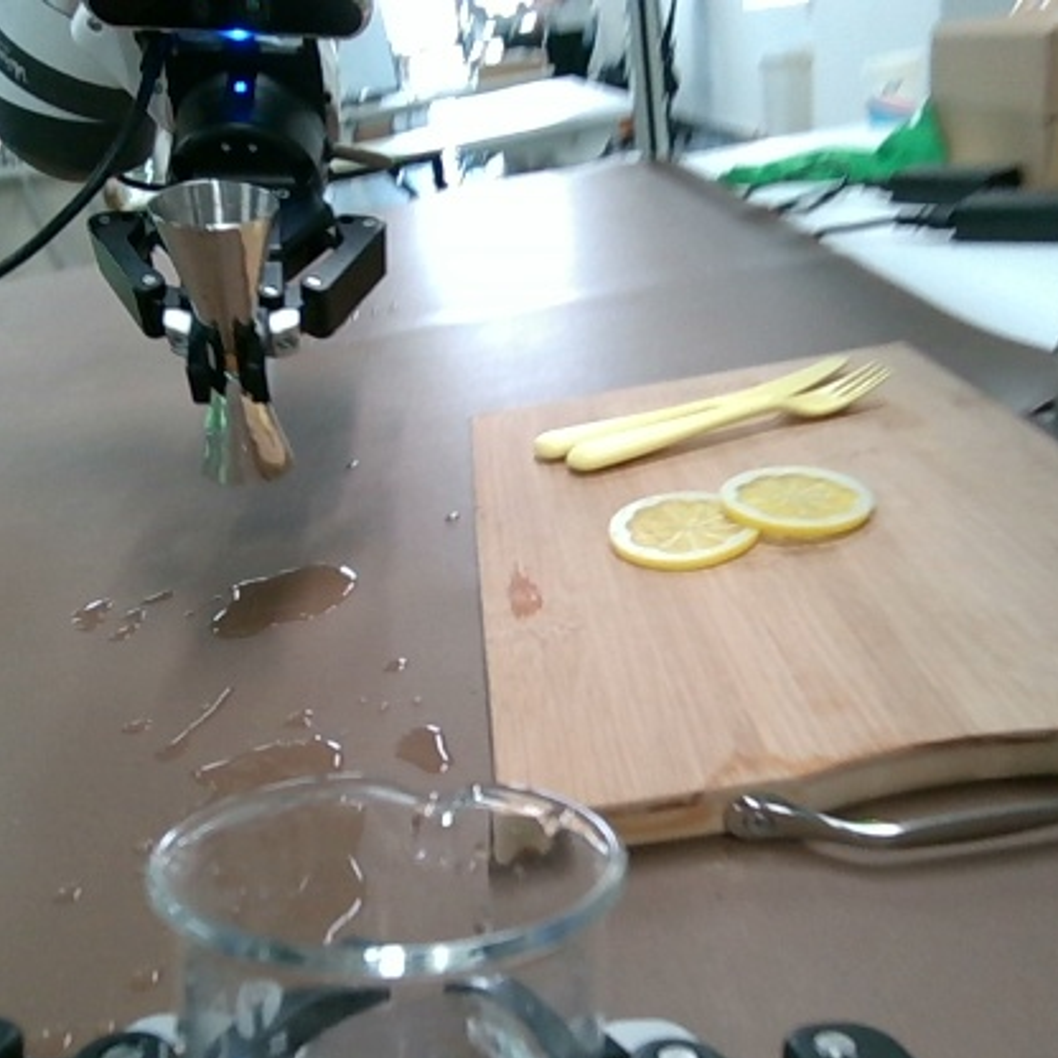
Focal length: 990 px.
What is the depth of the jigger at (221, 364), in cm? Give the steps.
True size: about 10.1 cm
Edges: (212, 182), (227, 482)
Size in the image = sqrt((227 - 212)^2 + (482 - 182)^2) = 300 px
Depth = focal length * true size / size in the image = 990 * 10.1 / 300 = 33.3 cm
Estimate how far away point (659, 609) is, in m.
0.337
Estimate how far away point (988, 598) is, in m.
0.312
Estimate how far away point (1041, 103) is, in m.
0.816
